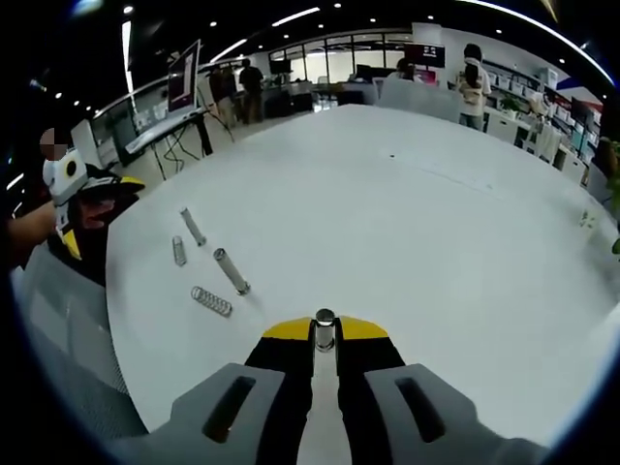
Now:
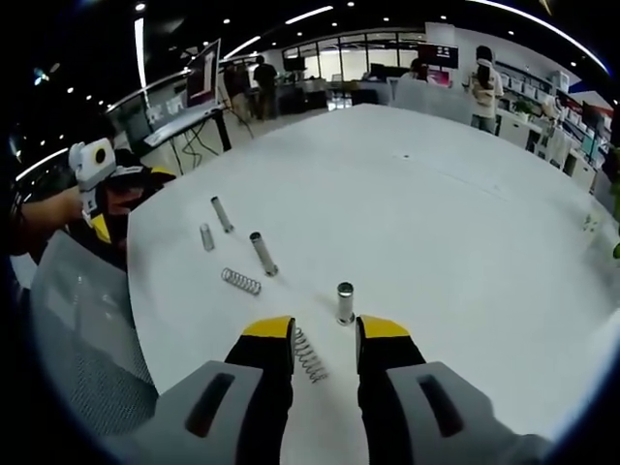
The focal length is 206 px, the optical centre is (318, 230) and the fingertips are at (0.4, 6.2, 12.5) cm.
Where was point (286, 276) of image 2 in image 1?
[259, 293]
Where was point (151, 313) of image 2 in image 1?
[127, 331]
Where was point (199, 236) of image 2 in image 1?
[171, 250]
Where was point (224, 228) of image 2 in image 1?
[196, 241]
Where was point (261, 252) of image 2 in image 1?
[228, 270]
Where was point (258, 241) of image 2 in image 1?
[223, 259]
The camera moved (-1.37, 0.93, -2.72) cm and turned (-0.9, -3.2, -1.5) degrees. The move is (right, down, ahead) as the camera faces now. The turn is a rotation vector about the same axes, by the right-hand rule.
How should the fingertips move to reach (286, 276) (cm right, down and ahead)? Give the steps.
Same point in image 1: (259, 293)
Lens distortion: too large to triangulate
Estimated depth ~ 22.1 cm
Right of the camera ~ -3.6 cm
Down from the camera ~ 5.1 cm
Offset = (right, down, depth) - fingertips = (-3.6, 5.1, 22.1) - (0.4, 6.2, 12.5) = (-4.0, -1.1, 9.6) cm
If I closed now, would that point be between the fingertips? no
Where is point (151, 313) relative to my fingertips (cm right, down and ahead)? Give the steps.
Same point in image 1: (127, 331)
Lens distortion: too large to triangulate
Estimated depth ~ 18.9 cm
Right of the camera ~ -22.3 cm
Down from the camera ~ 11.1 cm
Offset = (right, down, depth) - fingertips = (-22.3, 11.1, 18.9) - (0.4, 6.2, 12.5) = (-22.7, 4.9, 6.4) cm
If I closed now, would that point be between the fingertips? no
